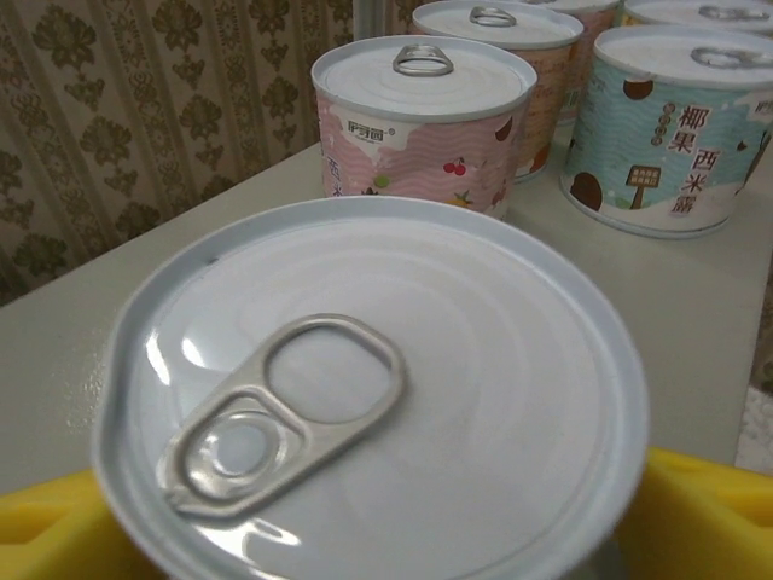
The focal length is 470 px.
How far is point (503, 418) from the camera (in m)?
0.071
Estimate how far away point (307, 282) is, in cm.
8.8
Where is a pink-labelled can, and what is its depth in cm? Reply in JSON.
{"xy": [423, 114], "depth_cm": 13.2}
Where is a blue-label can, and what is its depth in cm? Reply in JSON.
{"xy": [672, 135], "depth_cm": 17.0}
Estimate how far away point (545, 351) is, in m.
0.079
